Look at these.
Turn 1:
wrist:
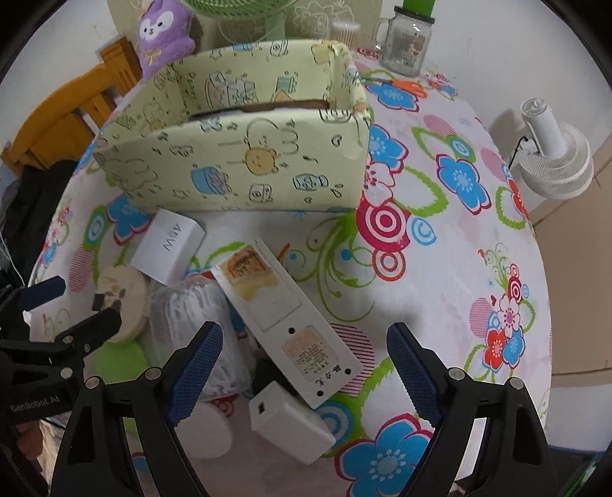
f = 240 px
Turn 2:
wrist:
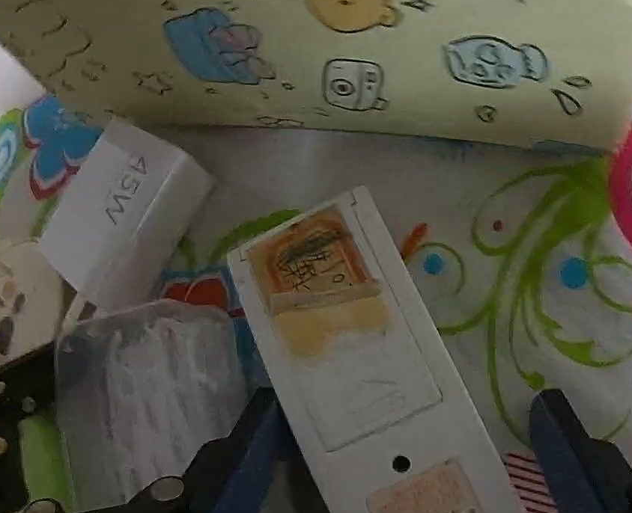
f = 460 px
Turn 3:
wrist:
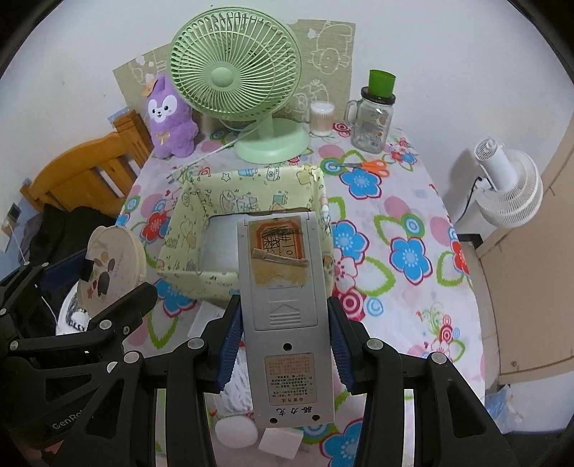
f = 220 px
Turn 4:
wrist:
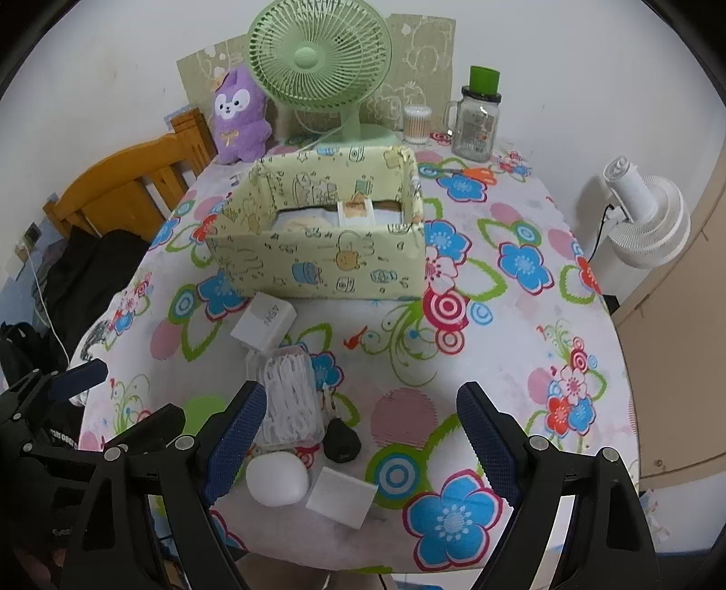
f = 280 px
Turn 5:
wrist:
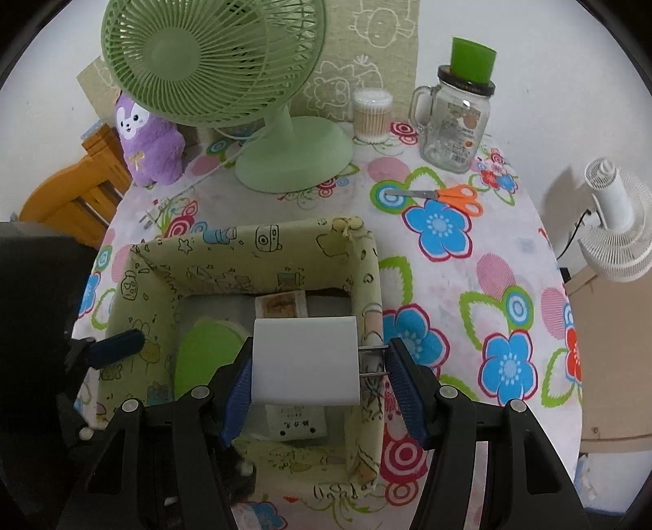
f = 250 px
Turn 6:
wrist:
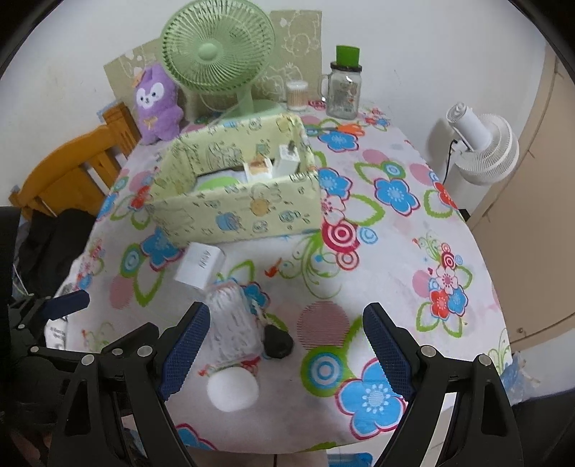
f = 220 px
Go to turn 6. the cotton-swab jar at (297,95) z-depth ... 44.9 cm
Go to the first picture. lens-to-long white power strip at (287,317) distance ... 14.8 cm
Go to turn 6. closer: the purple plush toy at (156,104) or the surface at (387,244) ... The surface at (387,244)
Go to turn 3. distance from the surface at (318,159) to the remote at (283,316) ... 39.5 cm
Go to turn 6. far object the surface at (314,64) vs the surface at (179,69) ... The surface at (314,64)
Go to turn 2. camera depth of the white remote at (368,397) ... 10.3 cm
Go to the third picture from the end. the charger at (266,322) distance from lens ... 25.4 cm
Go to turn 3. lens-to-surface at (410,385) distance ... 6.1 cm
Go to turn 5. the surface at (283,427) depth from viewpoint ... 16.1 cm
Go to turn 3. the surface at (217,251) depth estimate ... 32.0 cm
